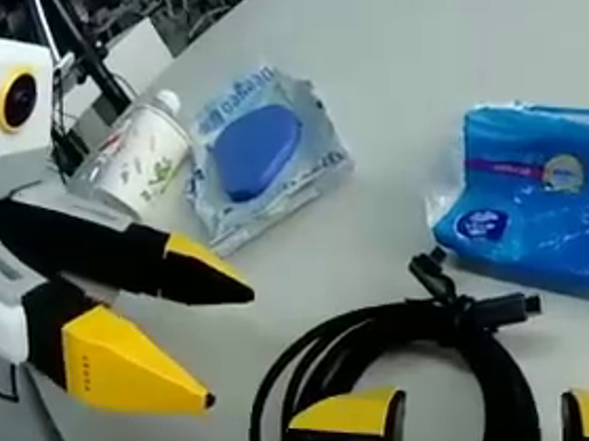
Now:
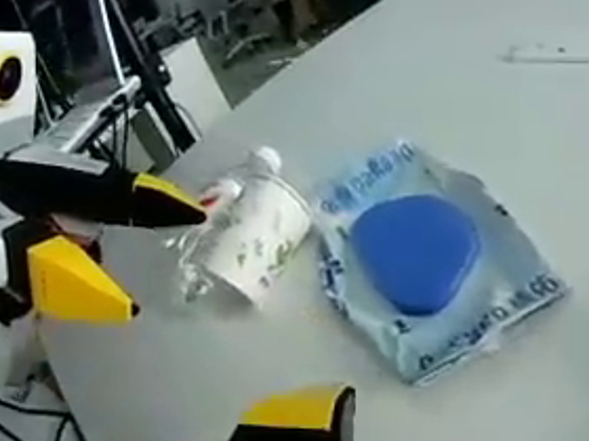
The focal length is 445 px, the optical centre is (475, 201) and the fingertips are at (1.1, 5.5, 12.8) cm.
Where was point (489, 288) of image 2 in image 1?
[295, 170]
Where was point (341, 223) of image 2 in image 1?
[209, 140]
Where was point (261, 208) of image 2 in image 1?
[140, 133]
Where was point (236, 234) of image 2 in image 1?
[121, 156]
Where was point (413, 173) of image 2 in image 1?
[269, 90]
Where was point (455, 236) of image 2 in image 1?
[281, 132]
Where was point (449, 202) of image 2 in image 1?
[287, 108]
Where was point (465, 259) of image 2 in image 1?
[283, 149]
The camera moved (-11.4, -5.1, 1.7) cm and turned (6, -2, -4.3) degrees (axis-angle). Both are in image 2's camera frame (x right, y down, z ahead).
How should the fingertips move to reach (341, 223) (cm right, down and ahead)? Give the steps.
In image 1: (209, 140)
Lens distortion: too large to triangulate
Depth ~ 33.4 cm
Right of the camera ~ -10.4 cm
Down from the camera ~ 1.7 cm
Offset = (right, down, depth) - fingertips = (-10.4, 1.7, 33.4) - (1.1, 5.5, 12.8) = (-11.5, -3.8, 20.6) cm
Between the fingers? no
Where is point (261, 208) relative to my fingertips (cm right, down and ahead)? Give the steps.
In image 1: (140, 133)
Lens distortion: too large to triangulate
Depth ~ 28.8 cm
Right of the camera ~ -15.0 cm
Down from the camera ~ 0.5 cm
Offset = (right, down, depth) - fingertips = (-15.0, 0.5, 28.8) - (1.1, 5.5, 12.8) = (-16.1, -5.0, 16.0) cm
Between the fingers? no
